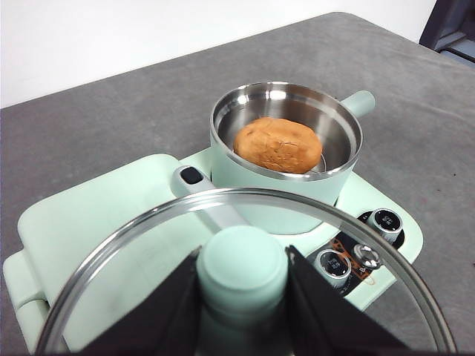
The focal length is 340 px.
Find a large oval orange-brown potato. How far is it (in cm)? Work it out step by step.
Pixel: (278, 144)
Opposite edges: (237, 132), (321, 156)
Apparent size = √((321 − 237)² + (156 − 132)²) = 87 px
True size ≈ 9.0 cm
Distance = focal length × true size ÷ apparent size = 340 × 9.0 ÷ 87 = 35.2 cm
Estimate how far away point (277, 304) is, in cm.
10.5
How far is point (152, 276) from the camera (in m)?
0.280
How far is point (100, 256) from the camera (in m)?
0.162
